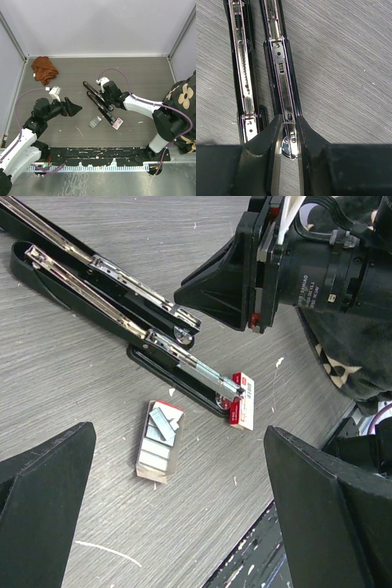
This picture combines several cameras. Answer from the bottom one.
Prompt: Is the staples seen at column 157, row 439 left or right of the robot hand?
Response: Left.

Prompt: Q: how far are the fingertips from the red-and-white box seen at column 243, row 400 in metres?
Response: ~0.263m.

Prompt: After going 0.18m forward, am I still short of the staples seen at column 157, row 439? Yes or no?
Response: No.

